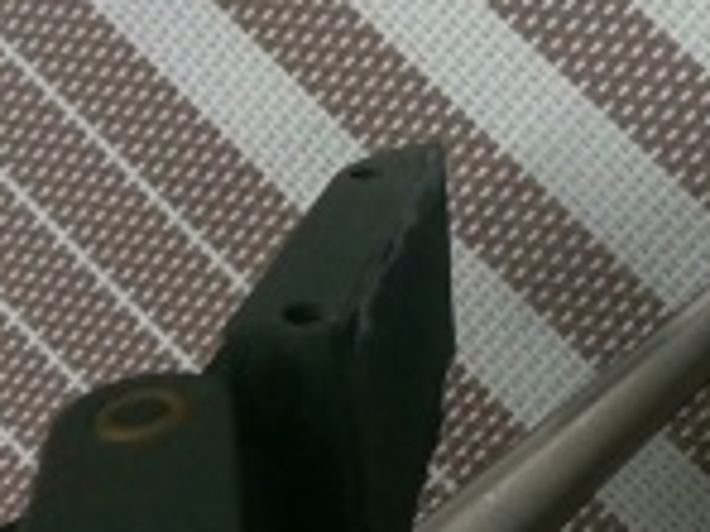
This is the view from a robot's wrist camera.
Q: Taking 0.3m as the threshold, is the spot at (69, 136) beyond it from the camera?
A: No
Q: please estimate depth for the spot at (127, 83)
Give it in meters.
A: 0.142m
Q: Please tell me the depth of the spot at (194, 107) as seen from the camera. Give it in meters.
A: 0.139m
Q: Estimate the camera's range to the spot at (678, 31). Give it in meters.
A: 0.113m
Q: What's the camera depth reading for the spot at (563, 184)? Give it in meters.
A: 0.121m
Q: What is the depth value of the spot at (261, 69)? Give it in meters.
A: 0.134m
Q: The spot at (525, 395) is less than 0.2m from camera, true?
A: Yes
